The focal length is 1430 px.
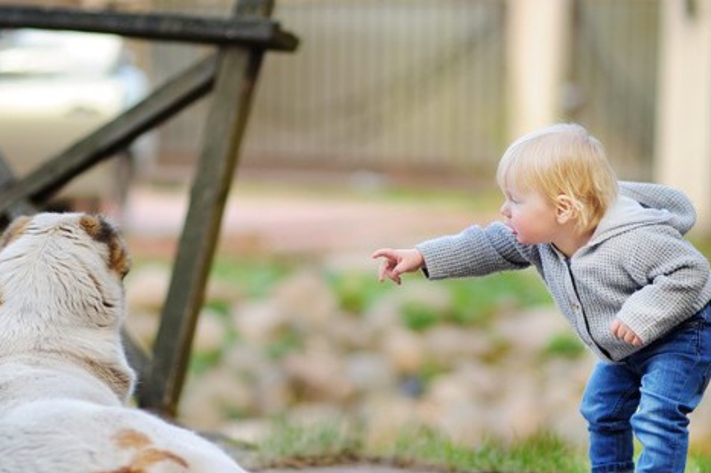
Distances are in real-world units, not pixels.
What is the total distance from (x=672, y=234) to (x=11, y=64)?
30.8ft

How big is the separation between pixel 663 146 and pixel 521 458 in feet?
35.9

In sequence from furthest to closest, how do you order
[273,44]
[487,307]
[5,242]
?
[487,307]
[273,44]
[5,242]

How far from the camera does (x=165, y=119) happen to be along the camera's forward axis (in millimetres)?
5810

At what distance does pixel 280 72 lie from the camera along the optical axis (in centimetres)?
2026

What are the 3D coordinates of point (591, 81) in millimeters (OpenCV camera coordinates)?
(2848, -1874, 17271)

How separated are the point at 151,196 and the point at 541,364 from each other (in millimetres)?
8552

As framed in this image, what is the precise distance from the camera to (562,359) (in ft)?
35.5

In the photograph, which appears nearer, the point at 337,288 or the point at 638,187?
the point at 638,187

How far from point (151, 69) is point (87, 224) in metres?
16.8

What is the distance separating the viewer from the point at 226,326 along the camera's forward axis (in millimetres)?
11501

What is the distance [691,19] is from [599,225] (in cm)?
1190

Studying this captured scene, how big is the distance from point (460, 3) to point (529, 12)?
158 centimetres

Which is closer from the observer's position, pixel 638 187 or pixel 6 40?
pixel 638 187

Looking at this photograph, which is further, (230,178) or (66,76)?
(66,76)

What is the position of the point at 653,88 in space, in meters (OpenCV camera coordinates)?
(3.57, -1.77, 17.11)

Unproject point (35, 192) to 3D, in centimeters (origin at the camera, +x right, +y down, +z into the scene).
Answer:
(-136, -19, 607)

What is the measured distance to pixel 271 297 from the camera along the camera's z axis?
11871mm

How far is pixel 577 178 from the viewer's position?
401 cm

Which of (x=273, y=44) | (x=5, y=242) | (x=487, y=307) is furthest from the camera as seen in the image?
(x=487, y=307)

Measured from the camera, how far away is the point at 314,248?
44.9 feet

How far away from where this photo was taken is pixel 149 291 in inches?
453

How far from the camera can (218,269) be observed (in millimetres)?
12914
